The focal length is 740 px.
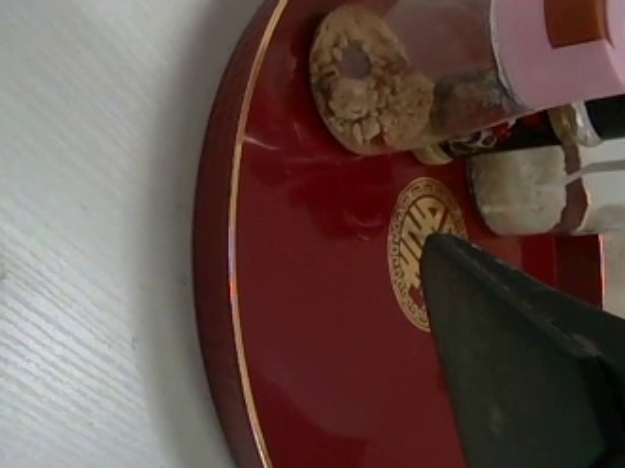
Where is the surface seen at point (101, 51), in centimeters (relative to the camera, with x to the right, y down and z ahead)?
(-6.4, -5.5, 21.5)

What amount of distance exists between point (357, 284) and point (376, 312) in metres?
0.017

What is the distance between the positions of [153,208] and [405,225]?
0.448 ft

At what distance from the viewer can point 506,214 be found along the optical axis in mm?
371

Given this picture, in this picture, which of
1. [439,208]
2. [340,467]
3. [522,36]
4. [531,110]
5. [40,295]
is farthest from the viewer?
[439,208]

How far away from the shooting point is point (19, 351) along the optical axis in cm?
19.2

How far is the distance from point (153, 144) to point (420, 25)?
106 millimetres

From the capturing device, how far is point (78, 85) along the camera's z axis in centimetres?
20.9

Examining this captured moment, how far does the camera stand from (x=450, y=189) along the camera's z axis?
0.363 m

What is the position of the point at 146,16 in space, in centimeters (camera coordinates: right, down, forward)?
(-5.4, -7.0, 22.9)

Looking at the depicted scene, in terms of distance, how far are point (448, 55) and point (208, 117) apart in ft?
0.279

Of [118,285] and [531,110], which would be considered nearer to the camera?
[118,285]

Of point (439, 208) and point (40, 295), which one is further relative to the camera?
point (439, 208)

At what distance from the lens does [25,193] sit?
19.5cm

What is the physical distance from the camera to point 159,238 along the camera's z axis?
230 millimetres

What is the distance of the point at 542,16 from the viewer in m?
0.230

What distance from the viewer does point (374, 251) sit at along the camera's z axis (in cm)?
31.3

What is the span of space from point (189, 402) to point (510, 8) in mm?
162

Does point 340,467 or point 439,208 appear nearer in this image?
point 340,467

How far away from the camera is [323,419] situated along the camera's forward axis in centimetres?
28.3

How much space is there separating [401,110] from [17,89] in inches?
5.63

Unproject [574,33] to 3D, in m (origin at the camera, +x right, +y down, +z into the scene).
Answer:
(0.079, -0.061, 0.227)

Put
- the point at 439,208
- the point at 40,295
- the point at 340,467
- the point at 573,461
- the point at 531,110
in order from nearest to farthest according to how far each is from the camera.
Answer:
the point at 573,461
the point at 40,295
the point at 531,110
the point at 340,467
the point at 439,208
